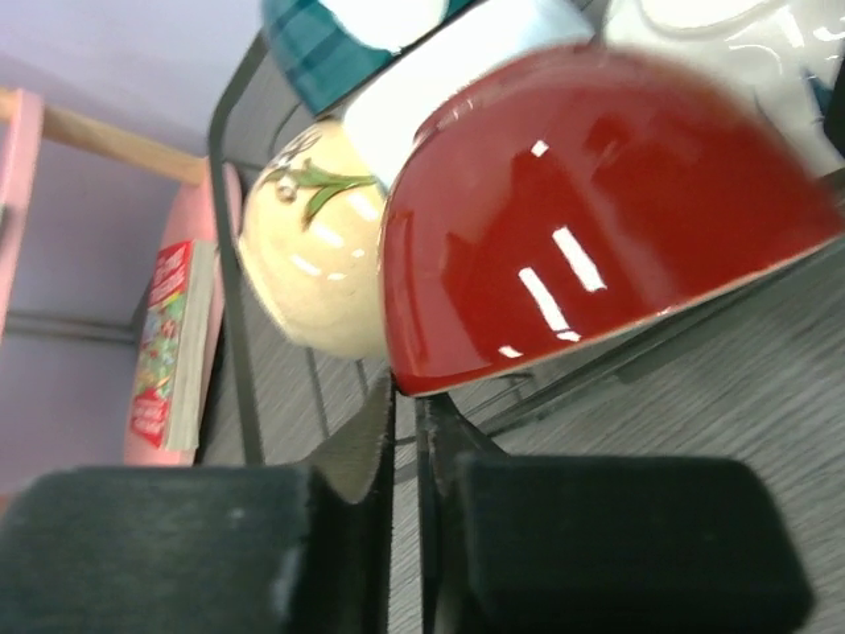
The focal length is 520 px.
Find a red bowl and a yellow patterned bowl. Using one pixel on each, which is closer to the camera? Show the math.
Red bowl: at (590, 192), depth ≈ 9.9 cm
Yellow patterned bowl: at (314, 205), depth ≈ 19.5 cm
Depths: 9.9 < 19.5
Closer: red bowl
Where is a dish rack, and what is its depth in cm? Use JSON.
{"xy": [259, 112], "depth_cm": 54.7}
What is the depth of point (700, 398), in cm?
20.2
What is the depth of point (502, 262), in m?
0.104
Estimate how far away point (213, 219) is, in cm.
50.4
